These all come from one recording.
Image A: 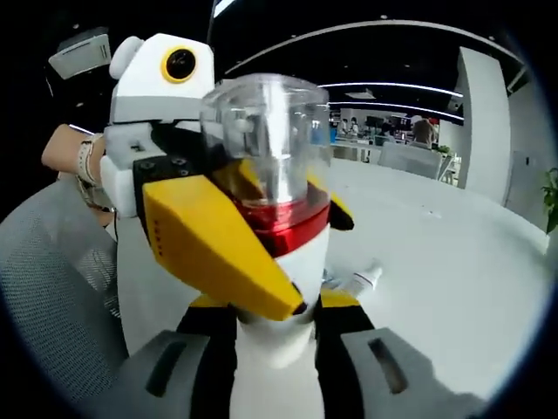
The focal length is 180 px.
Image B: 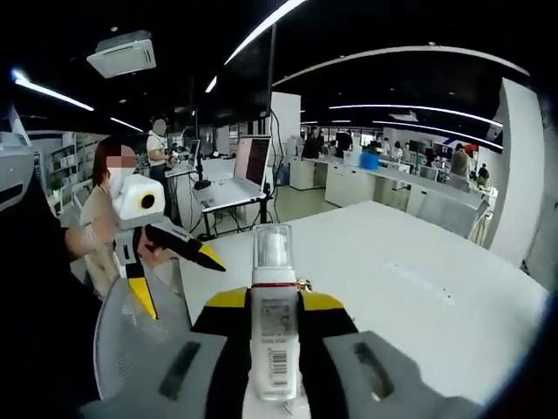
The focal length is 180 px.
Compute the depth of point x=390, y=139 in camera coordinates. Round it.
475 centimetres.
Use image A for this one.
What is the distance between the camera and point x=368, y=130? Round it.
422 centimetres.
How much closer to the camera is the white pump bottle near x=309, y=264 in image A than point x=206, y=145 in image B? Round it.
469 centimetres.
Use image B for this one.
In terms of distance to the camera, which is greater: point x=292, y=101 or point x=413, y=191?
Point x=292, y=101.
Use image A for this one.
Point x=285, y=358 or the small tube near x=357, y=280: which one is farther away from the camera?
The small tube near x=357, y=280.
